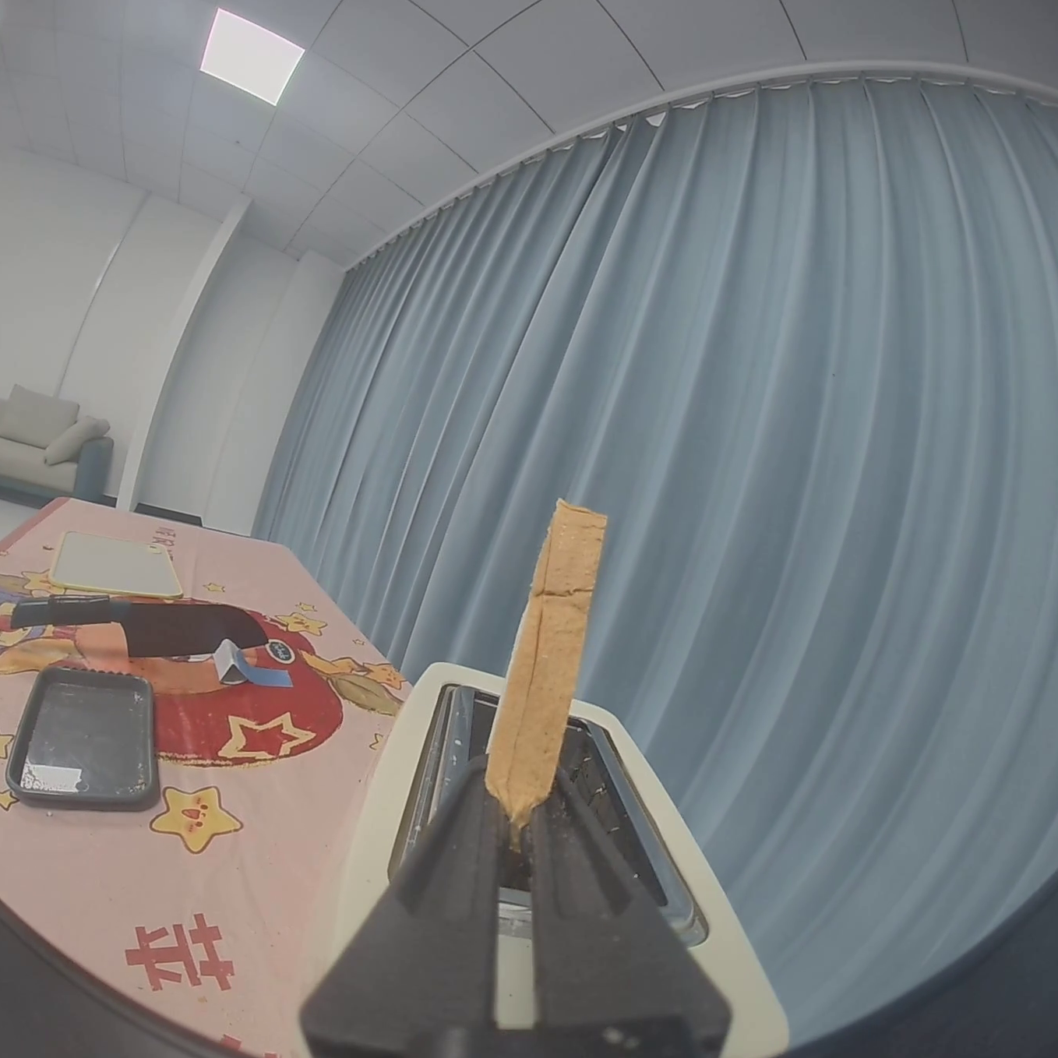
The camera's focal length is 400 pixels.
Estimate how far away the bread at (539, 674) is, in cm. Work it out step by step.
Real size ≈ 1.5 cm
Endpoints: (509, 667), (578, 683)
Size in the image = sqrt((578 - 509)^2 + (683 - 667)^2) = 71 px
Depth = focal length * real size / size in the image = 400 * 1.5 / 71 = 8.5 cm
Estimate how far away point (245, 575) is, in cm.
66.9
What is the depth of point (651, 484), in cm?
88.0
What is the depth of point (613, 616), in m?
0.885
